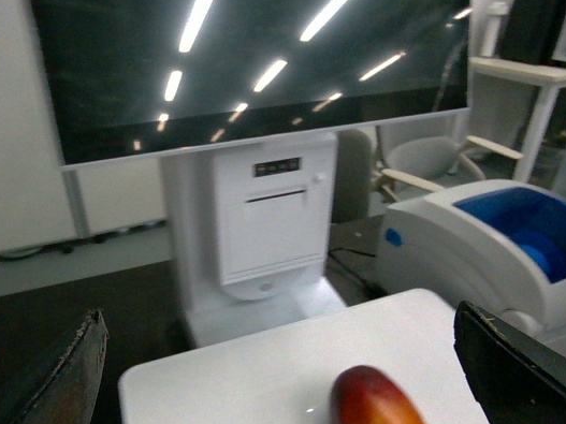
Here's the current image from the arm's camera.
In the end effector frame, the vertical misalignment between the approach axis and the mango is 20.5 centimeters down.
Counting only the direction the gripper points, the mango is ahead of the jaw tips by 11.3 centimeters.
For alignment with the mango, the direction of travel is right.
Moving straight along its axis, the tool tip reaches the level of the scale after 31.0 centimeters.
